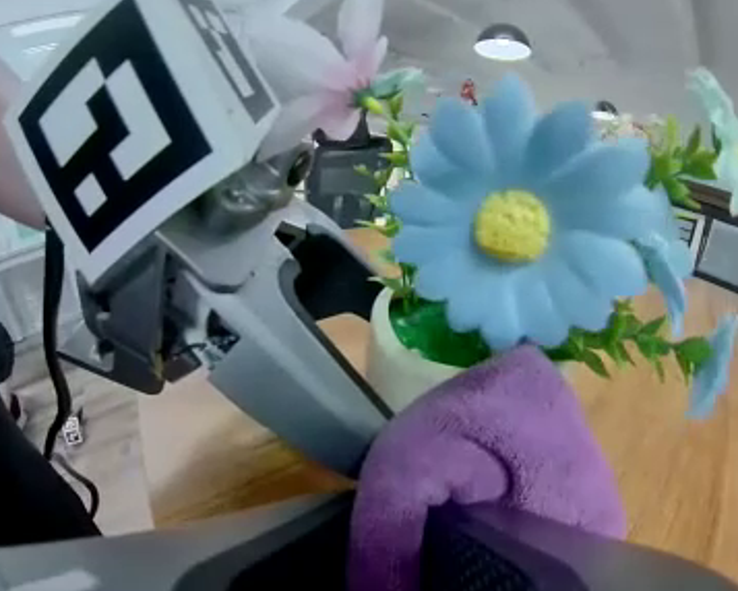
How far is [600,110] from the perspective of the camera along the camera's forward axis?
12.737 feet

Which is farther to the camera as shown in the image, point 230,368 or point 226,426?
point 226,426

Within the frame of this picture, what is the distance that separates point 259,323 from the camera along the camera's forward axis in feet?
0.273

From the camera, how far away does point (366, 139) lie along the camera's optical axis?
3.904 feet

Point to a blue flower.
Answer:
(521, 232)

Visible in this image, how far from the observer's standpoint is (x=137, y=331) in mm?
82

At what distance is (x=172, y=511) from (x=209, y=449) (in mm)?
42

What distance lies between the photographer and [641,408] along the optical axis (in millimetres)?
175

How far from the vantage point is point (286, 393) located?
8.8cm

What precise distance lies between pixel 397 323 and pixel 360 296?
0.177 feet

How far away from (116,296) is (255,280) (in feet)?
0.136

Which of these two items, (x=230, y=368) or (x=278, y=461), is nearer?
(x=230, y=368)

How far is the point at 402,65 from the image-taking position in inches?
190.11

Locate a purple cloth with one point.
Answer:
(453, 476)

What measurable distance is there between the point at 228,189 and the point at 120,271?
3.9 cm

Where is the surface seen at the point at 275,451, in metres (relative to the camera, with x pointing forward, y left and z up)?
(0.158, 0.054, -0.086)

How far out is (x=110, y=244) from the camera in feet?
0.222

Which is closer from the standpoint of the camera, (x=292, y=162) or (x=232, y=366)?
(x=232, y=366)

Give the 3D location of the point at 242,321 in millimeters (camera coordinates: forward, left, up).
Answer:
(81, 34, -6)
